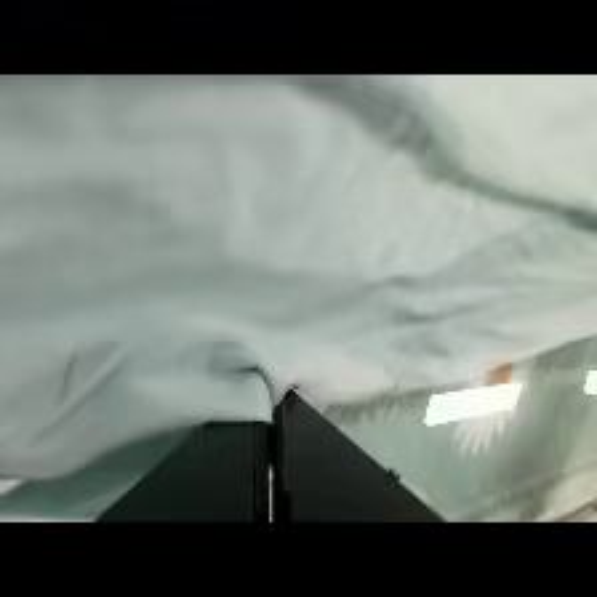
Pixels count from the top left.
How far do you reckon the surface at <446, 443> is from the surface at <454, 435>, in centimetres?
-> 0.9 cm
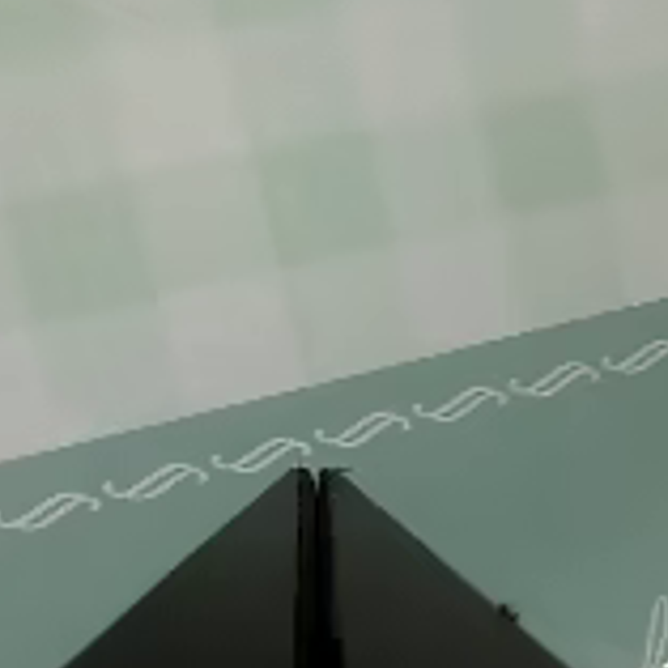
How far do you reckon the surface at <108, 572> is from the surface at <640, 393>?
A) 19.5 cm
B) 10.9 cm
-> A) 19.5 cm
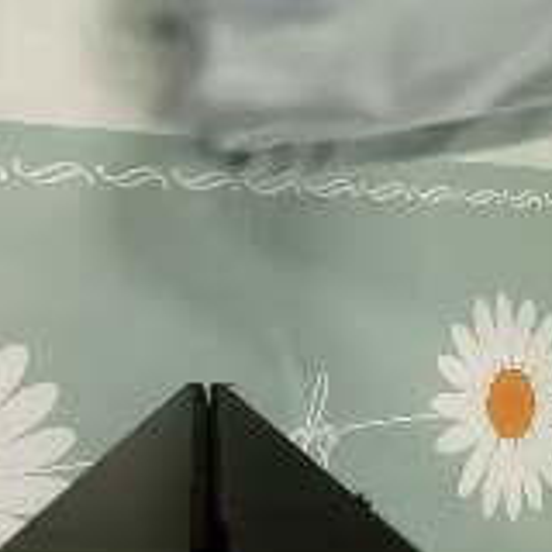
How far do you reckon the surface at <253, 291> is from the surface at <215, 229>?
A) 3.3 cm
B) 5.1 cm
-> A) 3.3 cm
